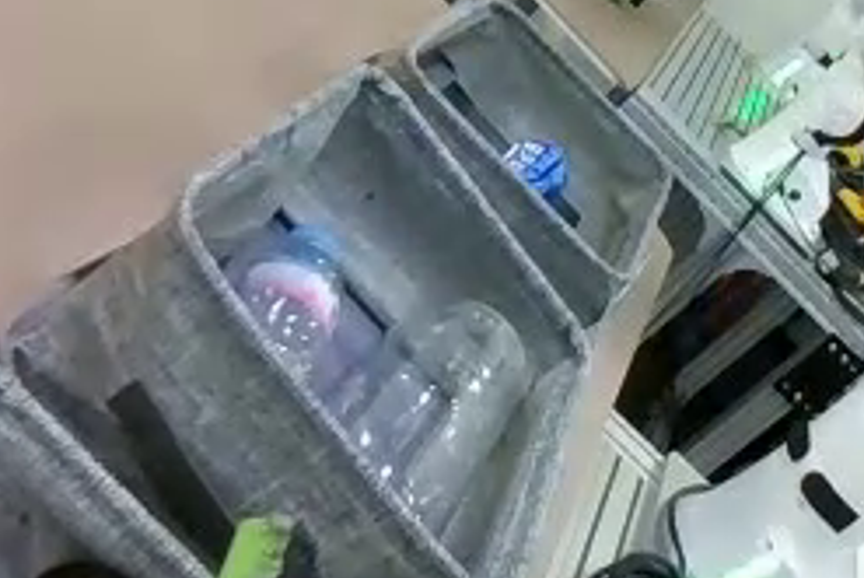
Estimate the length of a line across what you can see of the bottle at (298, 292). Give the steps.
True size ~ 5.9 cm
Edge pixels: (259, 252), (333, 327)
Size in pixels = sqrt((333 - 259)**2 + (327 - 252)**2) = 105 px
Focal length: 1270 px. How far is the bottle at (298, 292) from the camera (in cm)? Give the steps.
Depth = focal length * true size / size in pixels = 1270 * 5.9 / 105 = 71.4 cm
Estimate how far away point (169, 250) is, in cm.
46.4
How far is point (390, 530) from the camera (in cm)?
48.1
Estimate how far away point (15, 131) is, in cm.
60.5
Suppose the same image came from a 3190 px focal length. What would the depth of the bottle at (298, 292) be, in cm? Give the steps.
Depth = focal length * true size / size in pixels = 3190 * 5.9 / 105 = 179.2 cm
